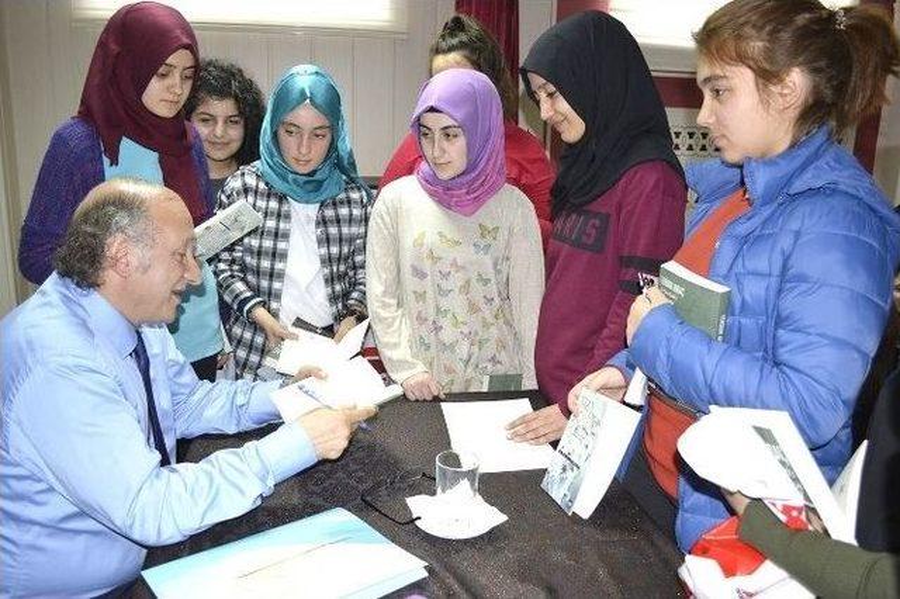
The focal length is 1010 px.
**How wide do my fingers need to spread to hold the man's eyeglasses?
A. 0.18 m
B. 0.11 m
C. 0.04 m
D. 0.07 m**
B

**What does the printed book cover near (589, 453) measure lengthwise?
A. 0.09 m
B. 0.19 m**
B

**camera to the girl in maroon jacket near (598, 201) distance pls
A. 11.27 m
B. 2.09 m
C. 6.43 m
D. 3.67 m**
B

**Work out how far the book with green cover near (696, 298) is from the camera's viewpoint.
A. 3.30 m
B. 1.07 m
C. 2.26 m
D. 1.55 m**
D

